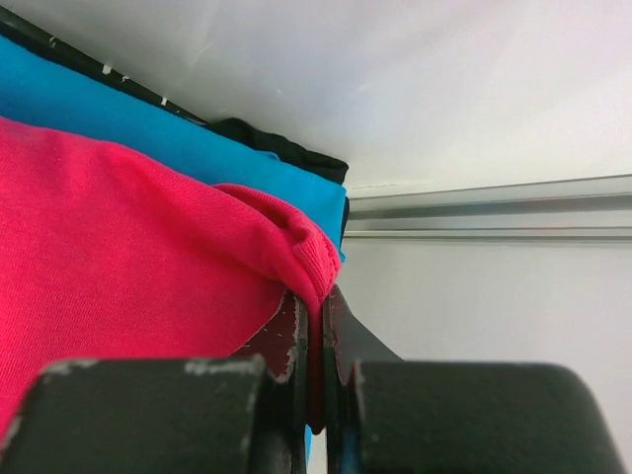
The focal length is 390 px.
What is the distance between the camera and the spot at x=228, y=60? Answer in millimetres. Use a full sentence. Along the camera's viewing axis, the spot at x=228, y=60 is 186 millimetres out.
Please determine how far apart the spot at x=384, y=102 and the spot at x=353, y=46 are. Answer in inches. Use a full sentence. The vector from the spot at x=384, y=102 to the spot at x=353, y=46 has a length of 1.5 inches.
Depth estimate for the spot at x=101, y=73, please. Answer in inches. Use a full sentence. The camera sees the spot at x=101, y=73 at a depth of 8.0 inches.
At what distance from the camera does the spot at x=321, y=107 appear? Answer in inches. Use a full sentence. Looking through the camera, the spot at x=321, y=107 is about 8.2 inches away.
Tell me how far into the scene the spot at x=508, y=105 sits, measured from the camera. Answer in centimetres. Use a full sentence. The spot at x=508, y=105 sits 16.9 centimetres from the camera.
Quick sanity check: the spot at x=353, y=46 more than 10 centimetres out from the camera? yes
